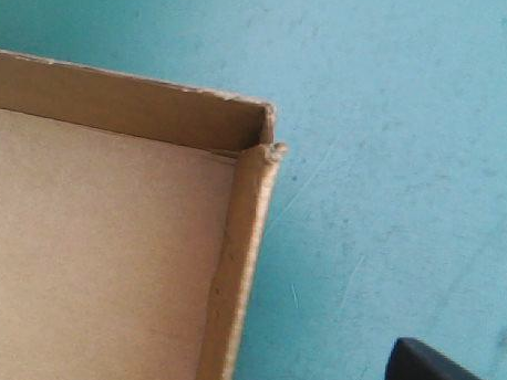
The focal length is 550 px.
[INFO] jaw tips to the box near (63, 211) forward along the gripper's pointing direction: 6.2 in.
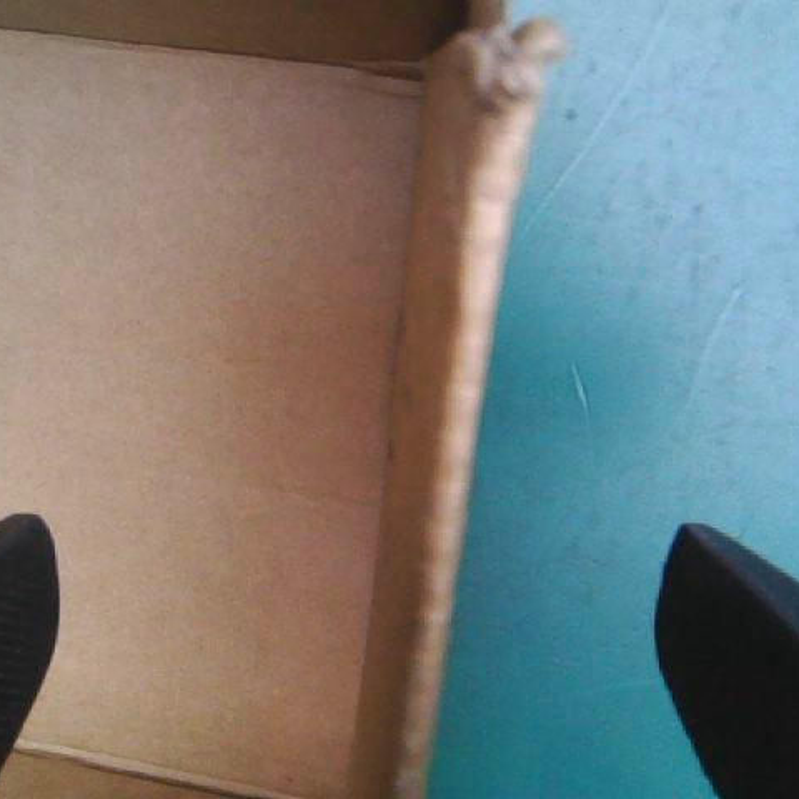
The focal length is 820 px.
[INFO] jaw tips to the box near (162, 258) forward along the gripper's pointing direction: 2.9 in.
